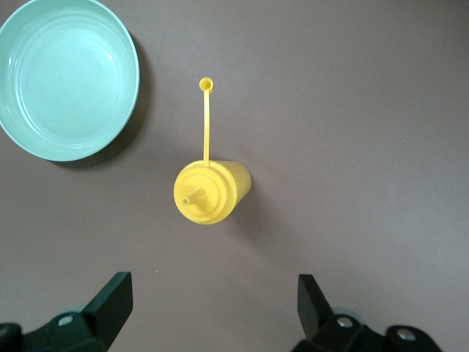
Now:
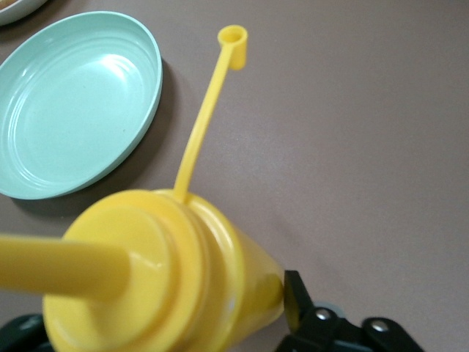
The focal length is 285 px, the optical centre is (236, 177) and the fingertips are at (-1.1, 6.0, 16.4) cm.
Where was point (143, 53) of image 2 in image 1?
[110, 28]
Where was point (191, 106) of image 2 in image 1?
[162, 69]
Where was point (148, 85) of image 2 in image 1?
[124, 58]
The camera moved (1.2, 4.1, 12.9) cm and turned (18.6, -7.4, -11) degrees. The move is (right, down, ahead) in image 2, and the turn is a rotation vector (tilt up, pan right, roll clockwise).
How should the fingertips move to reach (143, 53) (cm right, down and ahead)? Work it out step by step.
In image 1: (110, 28)
Lens distortion: small
Corrected for the turn = (110, 28) rotated by (-18.6, 7.4, 11) degrees = (181, 121)
Disparity in y = 121 − 53 = 68 px
Pixels from centre = 121 − 177 = -56 px
Depth = (focal length × move down − pixels from centre × move ahead) ÷ disparity = (285 × 4.1 − (-56) × 12.9) ÷ 68 = (1168.5 − (-722.4)) ÷ 68 = 1890.9 ÷ 68 = 27.8 cm
Right of the camera = (x − centre x) × depth ÷ focal length = (143 − 236) × 27.8 ÷ 285 = -9.1 cm
Down from the camera = (y − centre y) × depth ÷ focal length = (53 − 177) × 27.8 ÷ 285 = -12.1 cm
Offset = (right, down, depth) − fingertips = (-9.1, -12.1, 27.8) − (-1.1, 6.0, 16.4) = (-8.0, -18.1, 11.4) cm
If I closed now, would that point be between the fingertips? no
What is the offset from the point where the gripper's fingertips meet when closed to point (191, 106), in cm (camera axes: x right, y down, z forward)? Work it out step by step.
In image 1: (162, 69)
Lens distortion: small
Corrected for the turn = (162, 69) rotated by (-18.6, 7.4, 11) degrees = (215, 160)
Disparity in y = 160 − 106 = 54 px
Pixels from centre = 160 − 177 = -17 px
Depth = (focal length × move down − pixels from centre × move ahead) ÷ disparity = (285 × 4.1 − (-17) × 12.9) ÷ 54 = (1168.5 − (-219.3)) ÷ 54 = 1387.8 ÷ 54 = 25.7 cm
Right of the camera = (x − centre x) × depth ÷ focal length = (191 − 236) × 25.7 ÷ 285 = -4.1 cm
Down from the camera = (y − centre y) × depth ÷ focal length = (106 − 177) × 25.7 ÷ 285 = -6.4 cm
Offset = (right, down, depth) − fingertips = (-4.1, -6.4, 25.7) − (-1.1, 6.0, 16.4) = (-3.0, -12.4, 9.3) cm
If I closed now, would that point be between the fingertips? no
